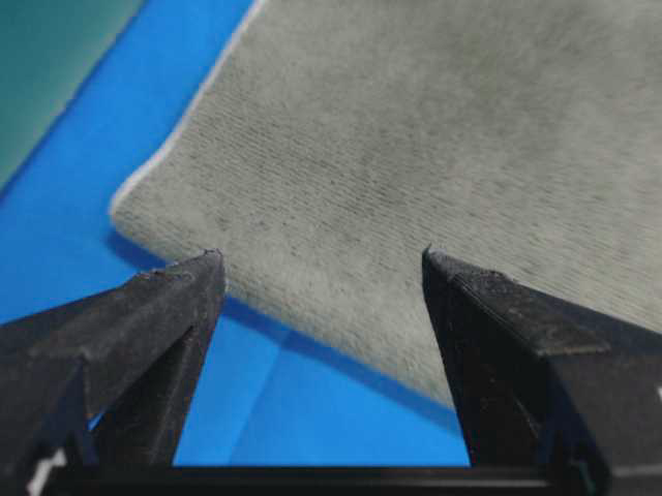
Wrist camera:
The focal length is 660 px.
Estimate the true distance between pixel (486, 73) and pixel (546, 147). (in cm)
4.6 cm.
Depth estimate for pixel (525, 174), please. (in cm)
28.0 cm.
Pixel (560, 41) is less than 10 cm from camera, true? Yes or no?
No.
Could you work out the distance between pixel (356, 416) and pixel (560, 41)? (in cm)
19.7 cm.
Tell me the distance from the viewpoint to pixel (76, 262). (in cm)
27.4 cm.
How do pixel (486, 73) and pixel (356, 416) compare, which is closer to the camera?
Pixel (356, 416).
Please tell me the depth of pixel (34, 233) as seen from the camera. (in cm)
27.9 cm.
Where along the depth axis is pixel (546, 147), counting from the camera? (in cm)
28.4 cm.
